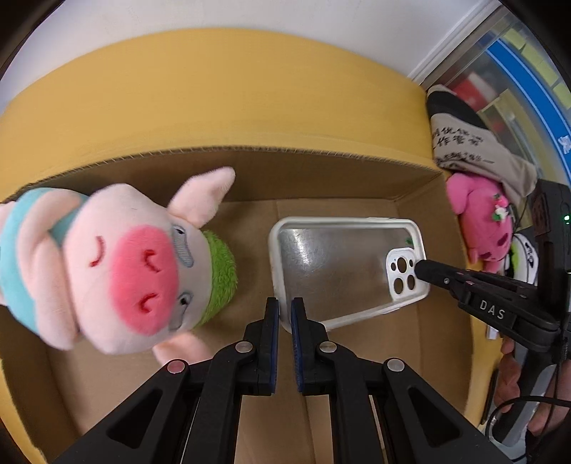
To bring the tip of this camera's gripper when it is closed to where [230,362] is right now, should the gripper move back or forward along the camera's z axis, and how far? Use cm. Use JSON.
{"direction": "back", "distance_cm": 6.4}

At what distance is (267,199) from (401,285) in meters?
0.140

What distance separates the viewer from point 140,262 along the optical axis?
6.9 cm

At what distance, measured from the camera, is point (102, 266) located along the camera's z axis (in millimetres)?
62

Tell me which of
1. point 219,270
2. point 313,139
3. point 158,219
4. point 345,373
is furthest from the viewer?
point 313,139

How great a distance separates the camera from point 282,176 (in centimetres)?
16.1

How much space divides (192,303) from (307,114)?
0.901 ft

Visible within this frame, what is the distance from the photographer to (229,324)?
16.3 cm

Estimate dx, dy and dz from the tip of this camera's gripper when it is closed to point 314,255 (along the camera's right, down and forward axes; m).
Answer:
(0.021, -0.028, 0.009)

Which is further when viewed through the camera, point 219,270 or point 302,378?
point 219,270

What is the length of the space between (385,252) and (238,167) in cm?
12.5

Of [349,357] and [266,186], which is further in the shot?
[266,186]

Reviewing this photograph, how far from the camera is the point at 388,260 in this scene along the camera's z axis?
6.18 inches

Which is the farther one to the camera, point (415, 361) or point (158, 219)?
point (415, 361)

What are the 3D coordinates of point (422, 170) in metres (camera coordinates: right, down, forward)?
(0.138, -0.074, 0.176)

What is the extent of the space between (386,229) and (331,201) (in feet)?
0.244

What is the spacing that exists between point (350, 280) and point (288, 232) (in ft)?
0.175

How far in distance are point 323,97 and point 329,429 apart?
1.435 ft

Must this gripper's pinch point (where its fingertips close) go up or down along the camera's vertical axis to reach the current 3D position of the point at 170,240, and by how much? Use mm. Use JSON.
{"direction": "up", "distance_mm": 37}

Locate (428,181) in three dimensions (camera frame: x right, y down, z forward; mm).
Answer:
(165, -72, 202)

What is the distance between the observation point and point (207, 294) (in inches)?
4.47

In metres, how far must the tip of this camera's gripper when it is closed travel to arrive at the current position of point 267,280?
0.052

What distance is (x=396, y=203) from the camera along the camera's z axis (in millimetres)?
251

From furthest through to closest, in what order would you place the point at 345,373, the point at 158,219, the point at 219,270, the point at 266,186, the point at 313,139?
the point at 313,139 > the point at 266,186 > the point at 219,270 > the point at 158,219 > the point at 345,373

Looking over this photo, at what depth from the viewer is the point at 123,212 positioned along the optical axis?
74mm

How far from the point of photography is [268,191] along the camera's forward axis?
183 millimetres

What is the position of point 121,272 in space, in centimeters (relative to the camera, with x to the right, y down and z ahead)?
(-6.0, 1.0, 6.4)
